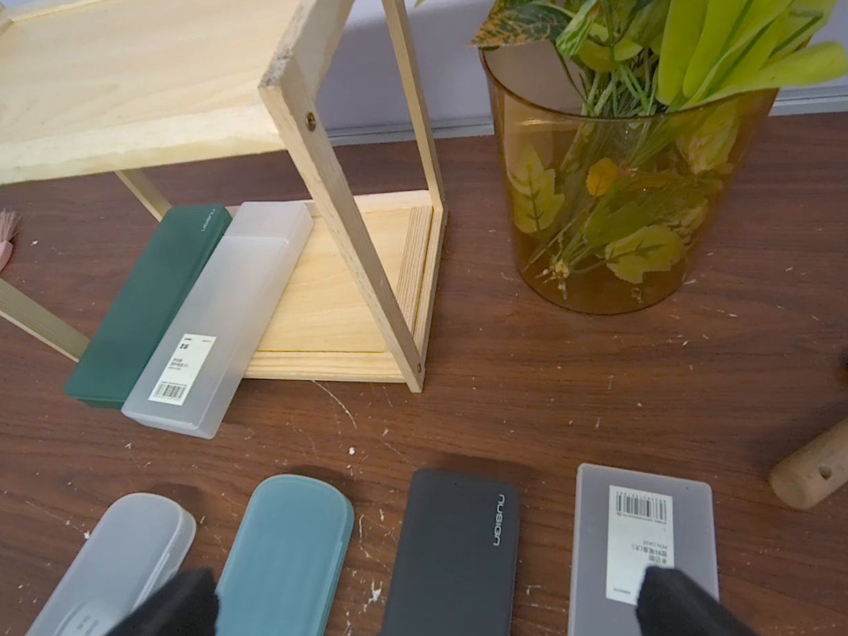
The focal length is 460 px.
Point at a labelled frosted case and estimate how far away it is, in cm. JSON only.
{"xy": [186, 387], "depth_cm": 35.7}
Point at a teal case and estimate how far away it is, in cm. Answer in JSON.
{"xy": [276, 587], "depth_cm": 29.2}
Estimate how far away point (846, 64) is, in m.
0.172
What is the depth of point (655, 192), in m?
0.252
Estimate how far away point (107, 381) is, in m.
0.384
